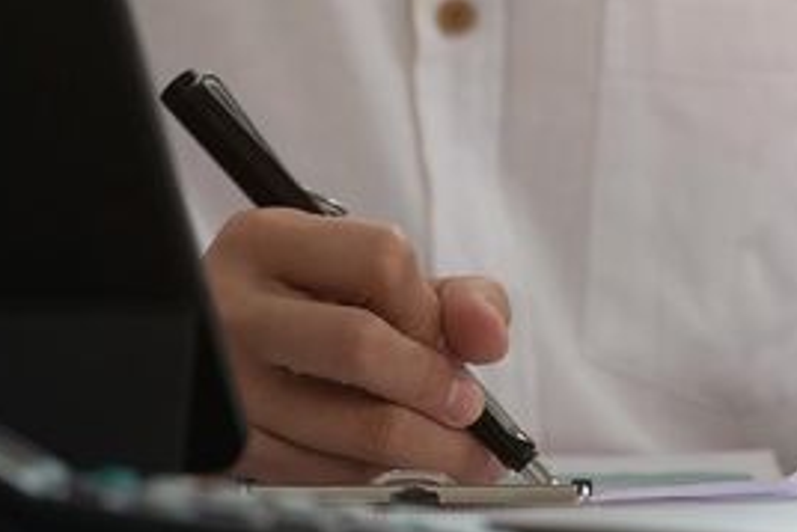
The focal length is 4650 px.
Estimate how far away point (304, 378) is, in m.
1.368
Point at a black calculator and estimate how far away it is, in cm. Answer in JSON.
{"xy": [185, 524], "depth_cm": 84.8}
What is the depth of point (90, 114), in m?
0.914
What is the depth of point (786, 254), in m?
1.732
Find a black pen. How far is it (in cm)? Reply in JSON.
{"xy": [281, 188], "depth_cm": 139.3}
